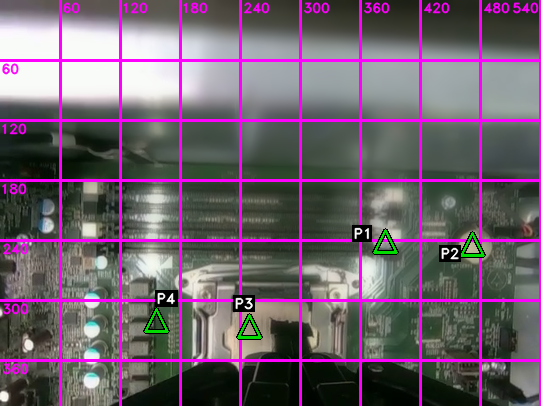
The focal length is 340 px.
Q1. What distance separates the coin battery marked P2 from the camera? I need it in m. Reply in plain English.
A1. Close to 0.187 meters.

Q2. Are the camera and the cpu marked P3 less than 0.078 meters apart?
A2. no

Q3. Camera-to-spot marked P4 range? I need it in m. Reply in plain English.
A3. I'd estimate 0.181 meters.

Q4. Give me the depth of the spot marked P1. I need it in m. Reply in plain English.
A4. The spot marked P1 sits about 0.173 meters away.

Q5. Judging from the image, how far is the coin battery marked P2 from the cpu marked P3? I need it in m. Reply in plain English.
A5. ~0.132 meters

